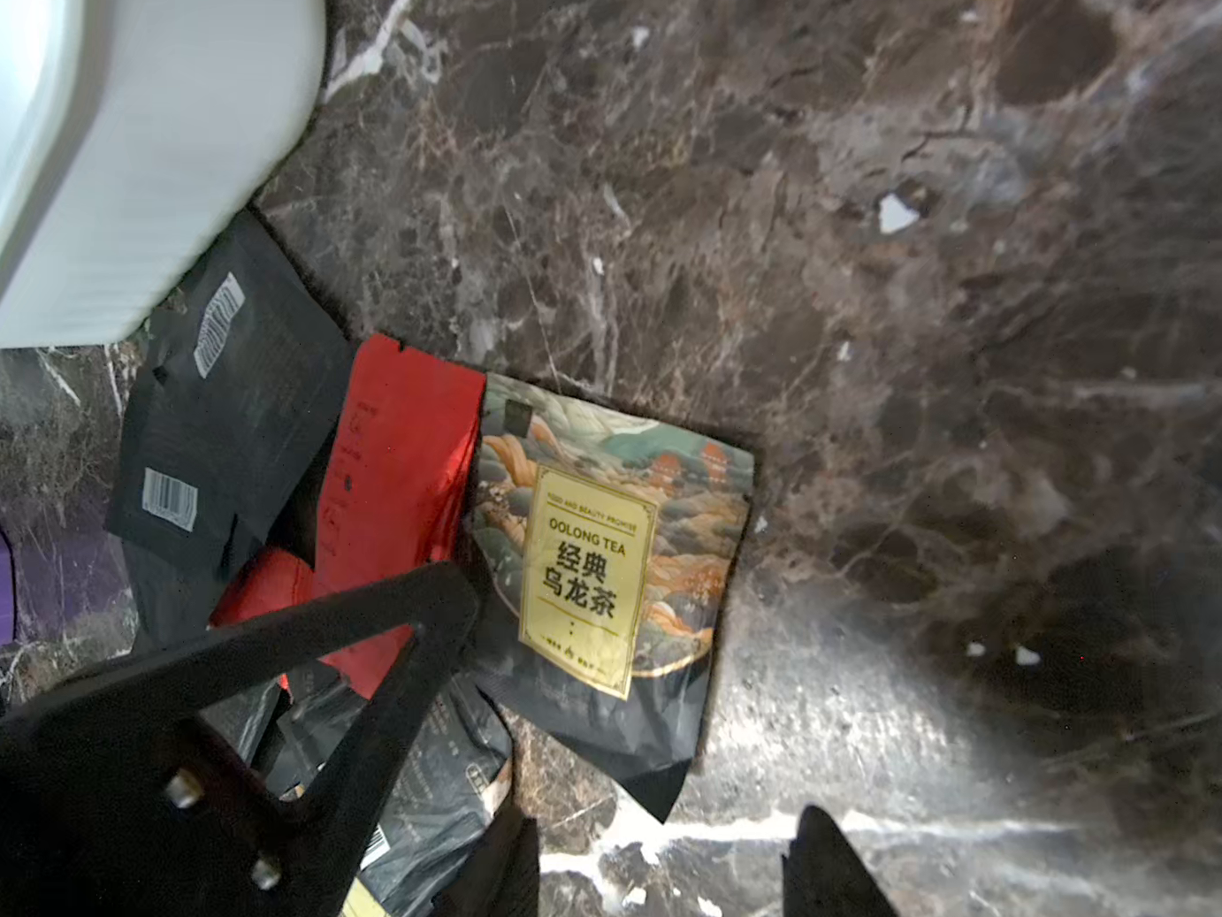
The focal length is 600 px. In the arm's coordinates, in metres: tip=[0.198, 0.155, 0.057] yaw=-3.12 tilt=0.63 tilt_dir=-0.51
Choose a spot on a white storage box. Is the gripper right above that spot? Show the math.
White storage box: at (74, 93)
Where the gripper would land: (769, 695)
Error right in the image: about -0.145 m
Error up in the image: about 0.126 m
Image right, in the arm's axes = (cos(yaw), sin(yaw)) = (cos(-3.12), sin(-3.12)) = (-1.000, -0.022)
Image up, in the arm's axes = (-sin(yaw), cos(yaw)) = (0.022, -1.000)
Move = error right * image right + error up * image up = -0.145 * (-1.000, -0.022) + 0.126 * (0.022, -1.000) = (0.148, -0.123) m
New position = tip + move = (0.198, 0.155) + (0.148, -0.123) = (0.346, 0.032) m
Length of the move = sqrt(0.148^2 + (-0.123)^2) = 0.192 m
Lined up (within 0.02 m)? 0.192 >= 0.02, so no
